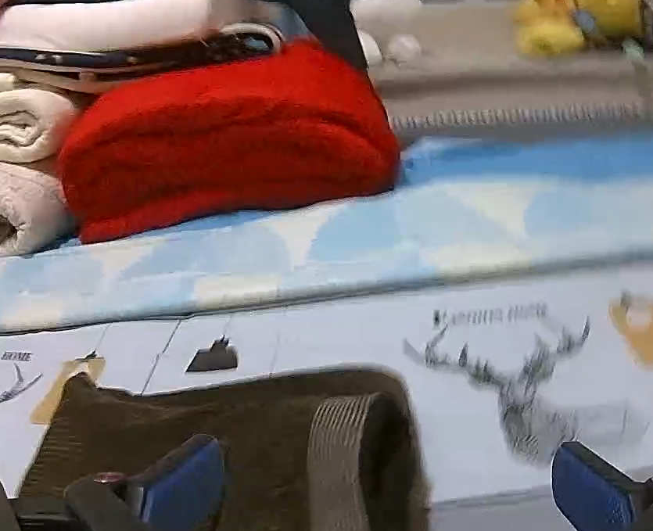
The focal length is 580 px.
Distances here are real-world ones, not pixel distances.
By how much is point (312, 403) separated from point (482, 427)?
0.15 meters

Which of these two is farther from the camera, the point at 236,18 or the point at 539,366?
the point at 236,18

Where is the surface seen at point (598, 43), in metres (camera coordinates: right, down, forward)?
(0.663, -0.572, 1.278)

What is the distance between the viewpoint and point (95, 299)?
0.76m

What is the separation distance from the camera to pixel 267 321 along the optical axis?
64.2 cm

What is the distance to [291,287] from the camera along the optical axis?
68.9cm

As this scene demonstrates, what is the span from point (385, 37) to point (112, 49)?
667 mm

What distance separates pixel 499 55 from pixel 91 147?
3.168 ft

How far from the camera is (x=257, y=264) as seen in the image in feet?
2.52

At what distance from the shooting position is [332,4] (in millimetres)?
952

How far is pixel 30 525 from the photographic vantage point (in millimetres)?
79

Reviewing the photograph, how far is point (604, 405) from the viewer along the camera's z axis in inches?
16.78

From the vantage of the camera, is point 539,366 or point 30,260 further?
point 30,260

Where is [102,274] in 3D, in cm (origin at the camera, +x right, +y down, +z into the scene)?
(-33.5, 1.0, 82.9)

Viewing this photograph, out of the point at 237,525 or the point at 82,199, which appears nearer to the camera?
the point at 237,525

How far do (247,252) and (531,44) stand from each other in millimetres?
863

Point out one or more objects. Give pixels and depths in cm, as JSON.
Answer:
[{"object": "pale blue mat", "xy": [473, 223], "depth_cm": 76.6}, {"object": "pants", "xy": [238, 450], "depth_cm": 36.8}, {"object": "white deer-print sheet", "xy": [590, 379], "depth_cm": 45.7}, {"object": "red folded blanket", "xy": [231, 137], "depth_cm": 86.2}]

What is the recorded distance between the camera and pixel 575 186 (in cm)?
84.0
